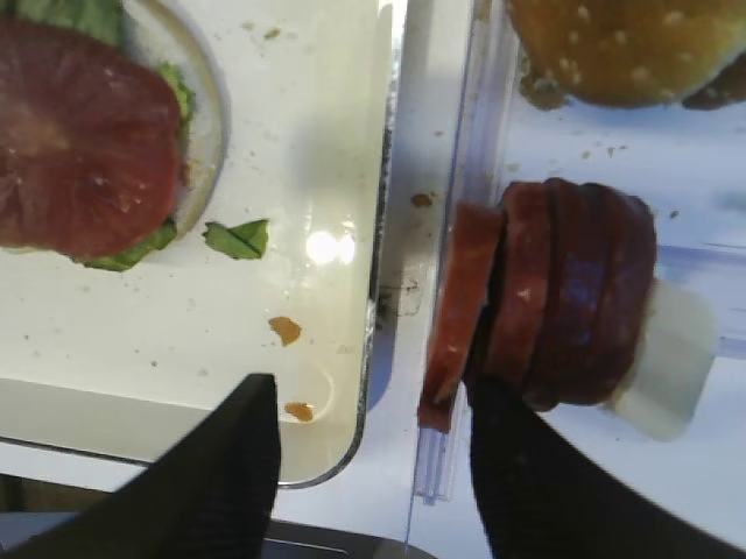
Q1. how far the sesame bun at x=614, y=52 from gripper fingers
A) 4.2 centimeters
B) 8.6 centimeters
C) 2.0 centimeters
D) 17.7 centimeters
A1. B) 8.6 centimeters

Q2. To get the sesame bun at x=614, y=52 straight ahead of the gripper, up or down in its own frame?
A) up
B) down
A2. A) up

